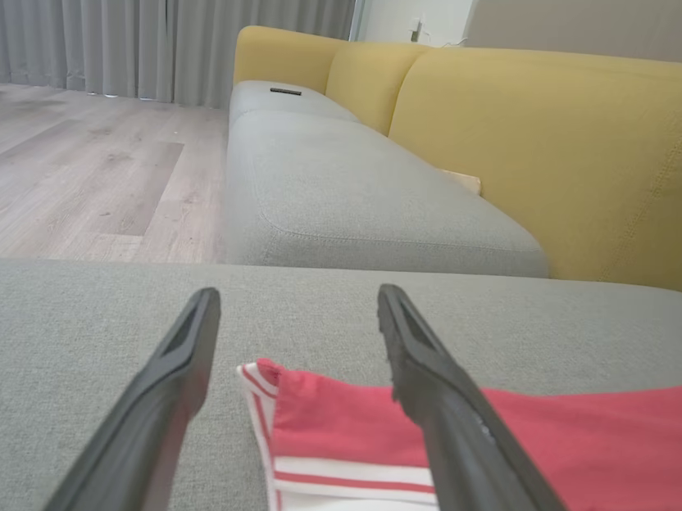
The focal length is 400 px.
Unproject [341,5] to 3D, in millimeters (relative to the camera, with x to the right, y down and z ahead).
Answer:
(0, -2078, 3350)

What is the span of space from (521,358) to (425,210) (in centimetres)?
43.4

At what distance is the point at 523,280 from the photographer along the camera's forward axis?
0.549 m

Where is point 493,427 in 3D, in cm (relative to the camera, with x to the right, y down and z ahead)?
(2.5, 2.8, 6.8)

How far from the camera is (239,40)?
8.528 feet

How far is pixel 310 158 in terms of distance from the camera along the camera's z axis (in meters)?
0.900

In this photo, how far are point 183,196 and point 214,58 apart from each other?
231.9cm

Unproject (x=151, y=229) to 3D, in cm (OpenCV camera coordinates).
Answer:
(-60.6, -8.4, 122.4)

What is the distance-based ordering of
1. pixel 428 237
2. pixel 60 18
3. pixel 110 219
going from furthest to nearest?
pixel 60 18, pixel 110 219, pixel 428 237

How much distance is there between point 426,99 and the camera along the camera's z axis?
1.400 m

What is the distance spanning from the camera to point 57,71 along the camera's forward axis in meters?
3.010

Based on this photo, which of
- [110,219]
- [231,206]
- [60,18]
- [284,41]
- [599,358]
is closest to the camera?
[599,358]

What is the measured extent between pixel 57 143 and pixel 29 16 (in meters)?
1.925

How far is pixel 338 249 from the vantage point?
0.634 m

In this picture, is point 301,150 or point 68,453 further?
point 301,150

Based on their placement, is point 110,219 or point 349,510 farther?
point 110,219

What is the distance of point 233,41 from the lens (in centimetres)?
326.5

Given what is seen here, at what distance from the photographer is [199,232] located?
50.13 inches

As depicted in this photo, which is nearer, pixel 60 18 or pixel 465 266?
pixel 465 266

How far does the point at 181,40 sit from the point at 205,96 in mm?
459

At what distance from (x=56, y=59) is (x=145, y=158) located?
2070 millimetres

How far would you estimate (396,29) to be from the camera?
8.259 ft

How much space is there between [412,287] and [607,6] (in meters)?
1.154
